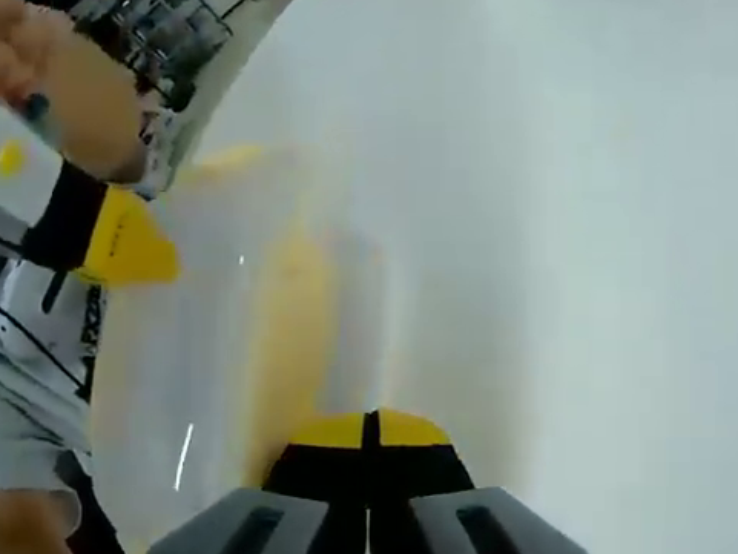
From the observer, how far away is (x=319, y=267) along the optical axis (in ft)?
0.631

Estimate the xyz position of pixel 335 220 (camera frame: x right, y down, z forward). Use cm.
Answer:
(-2.1, -3.5, 19.9)

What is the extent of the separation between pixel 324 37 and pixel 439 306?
35.9 cm

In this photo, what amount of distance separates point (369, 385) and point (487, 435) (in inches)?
2.44

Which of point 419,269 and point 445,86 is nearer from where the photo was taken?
point 419,269

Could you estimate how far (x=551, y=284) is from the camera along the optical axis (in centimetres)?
13.4

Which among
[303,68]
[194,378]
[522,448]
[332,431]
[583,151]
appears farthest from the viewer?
[303,68]

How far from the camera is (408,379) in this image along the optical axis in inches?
5.80

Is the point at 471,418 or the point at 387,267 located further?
the point at 387,267

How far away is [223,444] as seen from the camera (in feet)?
0.574

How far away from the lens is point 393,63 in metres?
0.239

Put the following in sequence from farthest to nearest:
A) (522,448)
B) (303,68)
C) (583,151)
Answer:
(303,68), (583,151), (522,448)

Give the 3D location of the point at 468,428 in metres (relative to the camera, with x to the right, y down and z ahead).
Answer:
(0.044, 0.067, 0.128)

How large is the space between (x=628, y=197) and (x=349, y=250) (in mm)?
162

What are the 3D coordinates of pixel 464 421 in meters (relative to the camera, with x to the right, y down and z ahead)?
(0.042, 0.064, 0.130)

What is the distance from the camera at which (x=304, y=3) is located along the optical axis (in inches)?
16.36

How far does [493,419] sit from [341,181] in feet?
0.549

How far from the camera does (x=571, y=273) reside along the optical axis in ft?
0.429

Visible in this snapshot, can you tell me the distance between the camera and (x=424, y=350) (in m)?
0.149

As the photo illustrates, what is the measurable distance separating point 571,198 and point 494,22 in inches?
8.01

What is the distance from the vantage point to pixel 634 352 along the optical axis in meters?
0.105

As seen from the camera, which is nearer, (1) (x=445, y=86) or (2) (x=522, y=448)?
(2) (x=522, y=448)

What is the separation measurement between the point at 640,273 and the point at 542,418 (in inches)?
3.22
